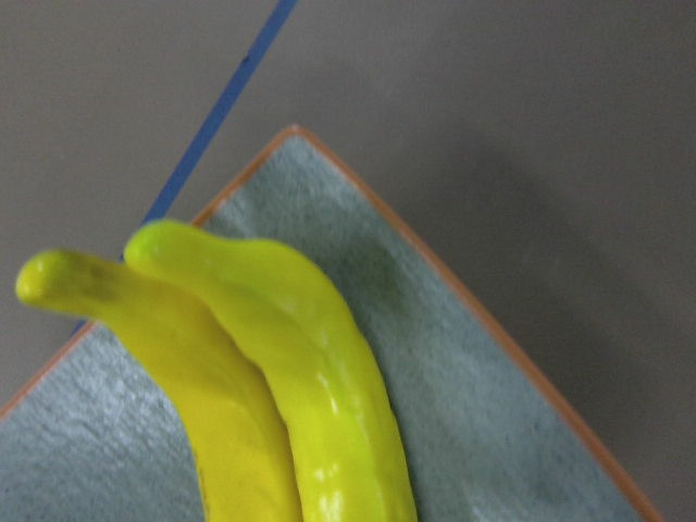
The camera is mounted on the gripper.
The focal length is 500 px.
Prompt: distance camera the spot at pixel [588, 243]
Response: Maybe 8.7 inches.

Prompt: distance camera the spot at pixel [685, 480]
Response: Maybe 7.9 inches.

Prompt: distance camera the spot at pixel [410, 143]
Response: Maybe 9.8 inches.

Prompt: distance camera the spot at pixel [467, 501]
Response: Maybe 6.4 inches.

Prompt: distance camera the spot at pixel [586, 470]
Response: Maybe 6.1 inches.

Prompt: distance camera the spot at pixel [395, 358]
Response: Maybe 6.9 inches.

